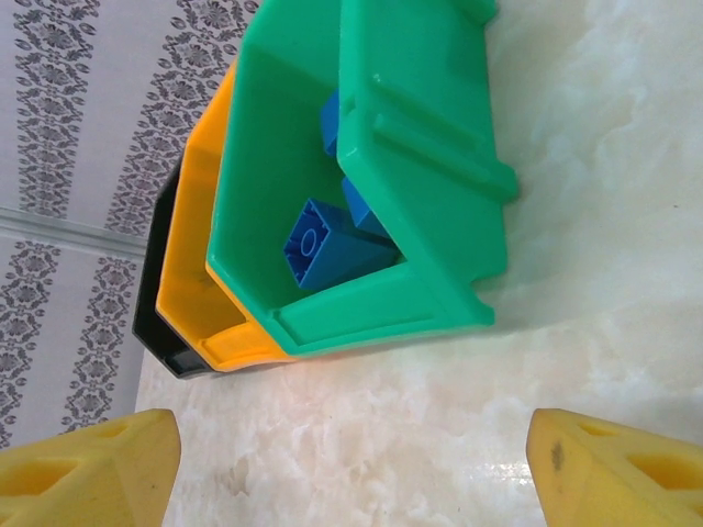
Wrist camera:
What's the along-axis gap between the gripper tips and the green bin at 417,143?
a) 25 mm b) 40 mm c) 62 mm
c) 62 mm
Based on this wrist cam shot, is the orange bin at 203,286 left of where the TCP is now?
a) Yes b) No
a) Yes
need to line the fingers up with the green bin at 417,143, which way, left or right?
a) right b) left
a) right
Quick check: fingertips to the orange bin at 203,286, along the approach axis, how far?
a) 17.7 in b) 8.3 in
b) 8.3 in
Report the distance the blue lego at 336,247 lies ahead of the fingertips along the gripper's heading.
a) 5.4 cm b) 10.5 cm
b) 10.5 cm
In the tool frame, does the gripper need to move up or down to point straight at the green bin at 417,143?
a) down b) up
b) up
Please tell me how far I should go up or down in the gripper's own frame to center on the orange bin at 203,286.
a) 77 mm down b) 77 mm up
a) 77 mm down
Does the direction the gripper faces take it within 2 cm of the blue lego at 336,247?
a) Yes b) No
a) Yes
